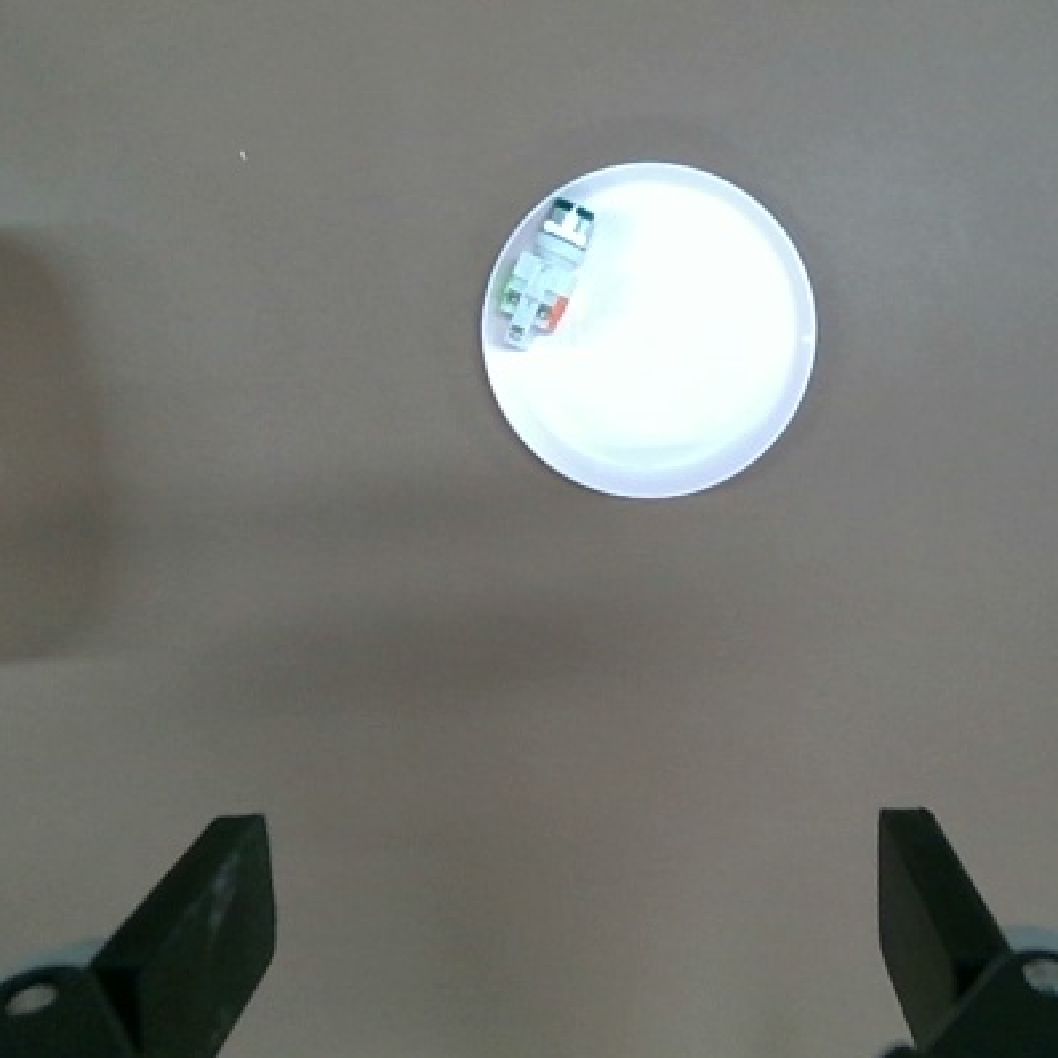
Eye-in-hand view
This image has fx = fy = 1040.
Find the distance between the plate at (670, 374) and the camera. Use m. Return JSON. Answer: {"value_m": 0.584}
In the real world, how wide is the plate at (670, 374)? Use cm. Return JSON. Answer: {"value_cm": 18.2}
